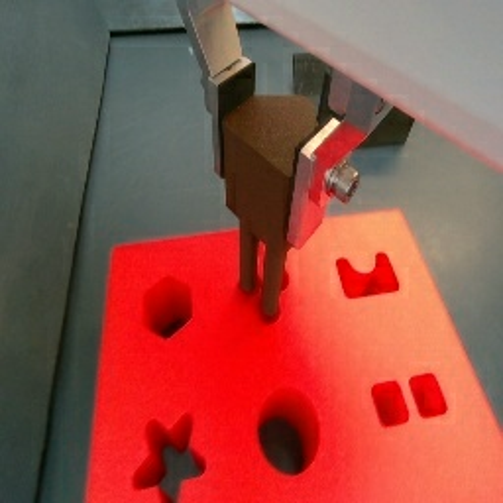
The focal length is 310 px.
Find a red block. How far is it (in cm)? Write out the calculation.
Position in the image: (380, 390)
Edge pixels: (101, 357), (466, 357)
Apparent size = 466 - 101 = 365 px
Physical size ≈ 23.1 cm
Depth = focal length × physical size / apparent size = 310 × 23.1 / 365 = 19.6 cm
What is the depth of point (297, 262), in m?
0.225
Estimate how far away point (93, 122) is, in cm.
35.3
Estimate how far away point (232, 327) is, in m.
0.201
